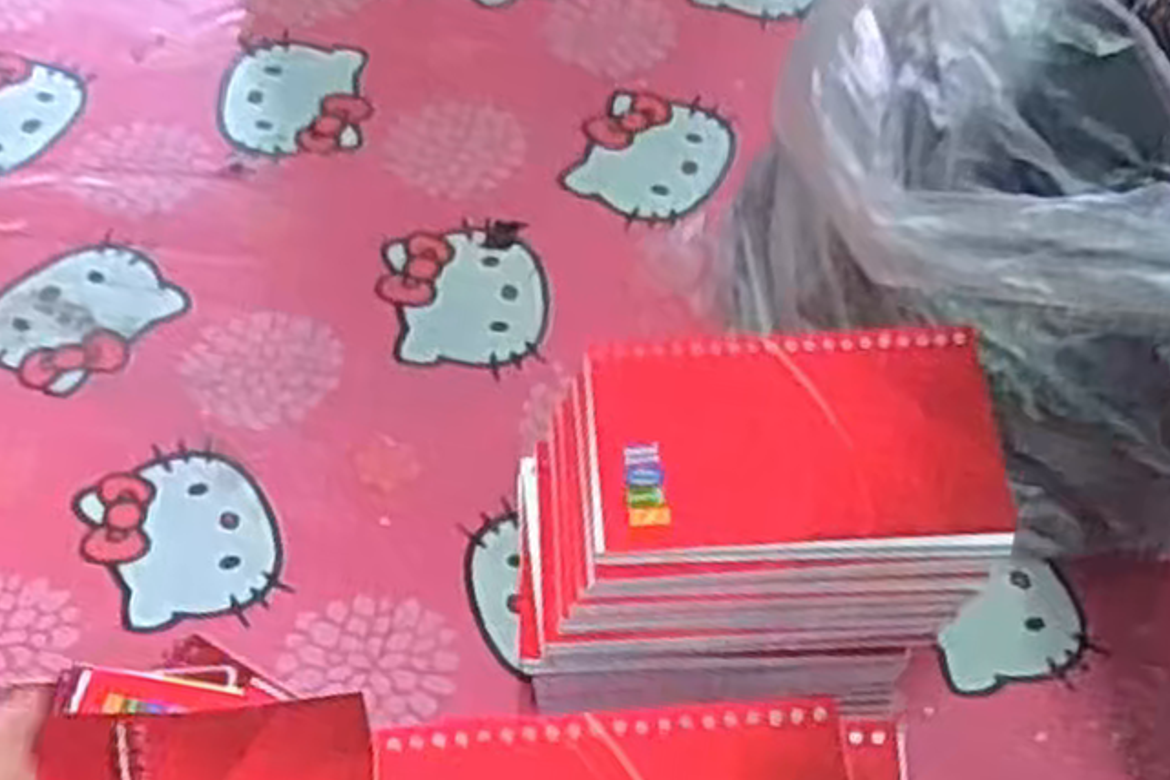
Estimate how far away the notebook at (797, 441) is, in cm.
46.4
